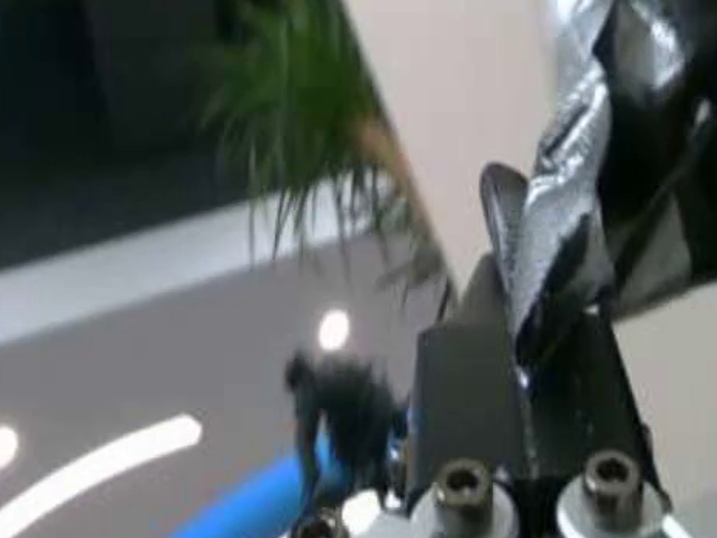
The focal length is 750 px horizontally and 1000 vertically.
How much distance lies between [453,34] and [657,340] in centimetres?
33.9

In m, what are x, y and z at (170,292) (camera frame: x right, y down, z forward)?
(-0.872, 0.080, 3.663)

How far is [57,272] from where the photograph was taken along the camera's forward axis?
11.951 feet

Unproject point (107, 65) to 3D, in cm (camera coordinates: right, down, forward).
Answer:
(-117.7, -72.6, 367.7)

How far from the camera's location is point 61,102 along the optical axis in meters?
4.118

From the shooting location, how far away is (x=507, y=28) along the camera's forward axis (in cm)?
59.9

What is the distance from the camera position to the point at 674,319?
43.5cm

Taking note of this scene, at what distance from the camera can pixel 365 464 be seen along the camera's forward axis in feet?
4.189

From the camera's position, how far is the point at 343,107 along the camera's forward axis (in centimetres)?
151.9

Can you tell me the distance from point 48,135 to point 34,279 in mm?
711

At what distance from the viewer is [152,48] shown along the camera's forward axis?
145.21 inches

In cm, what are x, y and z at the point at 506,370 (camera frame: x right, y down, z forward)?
(2.5, 1.3, 12.3)

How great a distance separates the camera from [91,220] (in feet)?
12.529

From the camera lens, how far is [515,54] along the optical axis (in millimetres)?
593

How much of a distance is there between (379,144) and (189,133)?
2754mm
